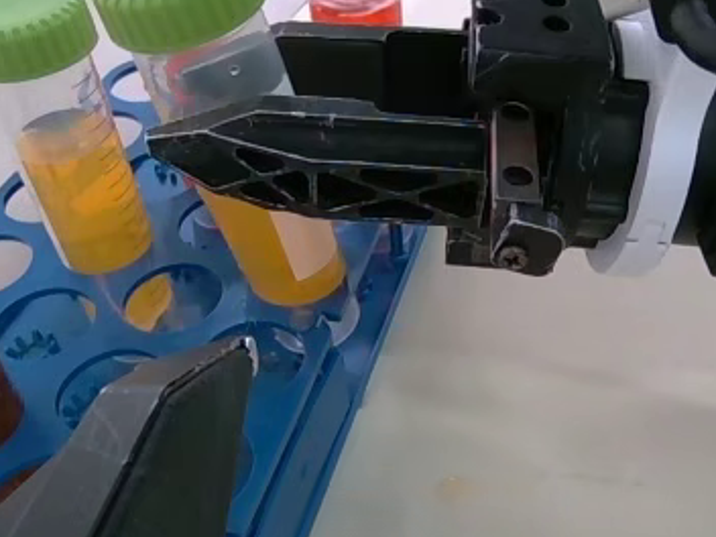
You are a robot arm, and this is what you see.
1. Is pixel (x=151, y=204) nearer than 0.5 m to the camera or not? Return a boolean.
True
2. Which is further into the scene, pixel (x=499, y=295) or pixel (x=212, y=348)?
pixel (x=499, y=295)
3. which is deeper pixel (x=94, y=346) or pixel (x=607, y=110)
pixel (x=94, y=346)
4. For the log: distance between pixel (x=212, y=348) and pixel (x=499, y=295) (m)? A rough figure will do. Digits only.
0.20
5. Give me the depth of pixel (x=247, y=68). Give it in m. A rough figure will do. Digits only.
0.19
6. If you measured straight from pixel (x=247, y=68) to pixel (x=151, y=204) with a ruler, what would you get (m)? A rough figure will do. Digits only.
0.09
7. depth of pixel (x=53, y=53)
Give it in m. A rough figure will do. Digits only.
0.20
